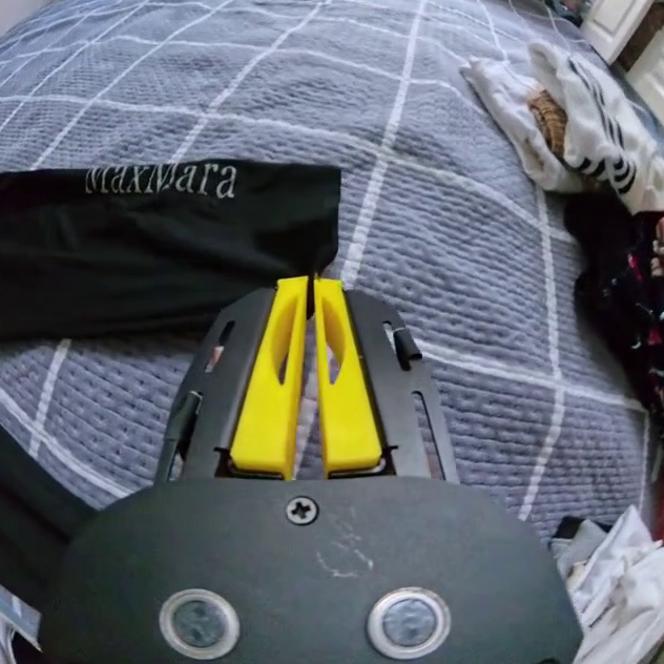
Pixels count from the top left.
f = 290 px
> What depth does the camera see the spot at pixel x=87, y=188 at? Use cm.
It's 20.1 cm away.
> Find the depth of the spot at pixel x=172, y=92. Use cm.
That's 24.8 cm.
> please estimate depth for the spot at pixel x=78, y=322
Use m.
Around 0.181 m.
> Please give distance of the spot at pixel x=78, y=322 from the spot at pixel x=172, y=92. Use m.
They're about 0.292 m apart.
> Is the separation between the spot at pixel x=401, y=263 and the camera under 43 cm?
Yep.
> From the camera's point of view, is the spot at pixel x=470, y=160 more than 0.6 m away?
Nope.
